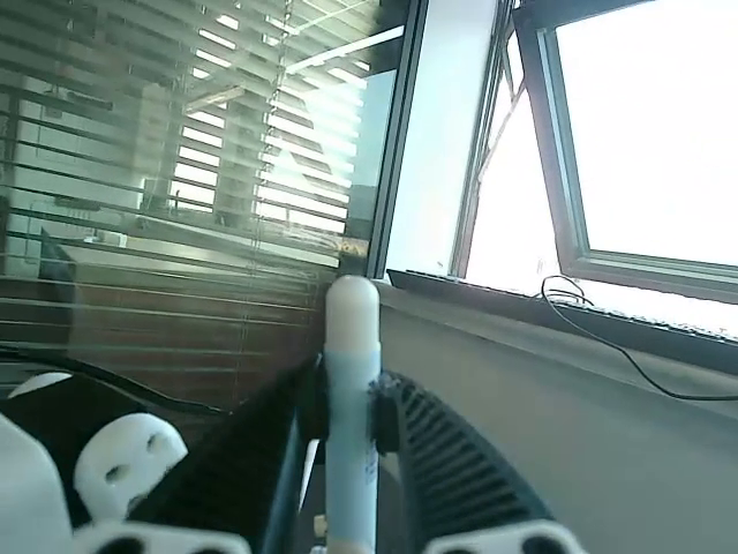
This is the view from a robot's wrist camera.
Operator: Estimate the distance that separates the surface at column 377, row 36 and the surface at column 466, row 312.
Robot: About 0.44 metres.
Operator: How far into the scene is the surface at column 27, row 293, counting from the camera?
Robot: About 0.56 metres.
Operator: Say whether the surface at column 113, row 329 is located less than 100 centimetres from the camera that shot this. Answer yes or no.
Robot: Yes.
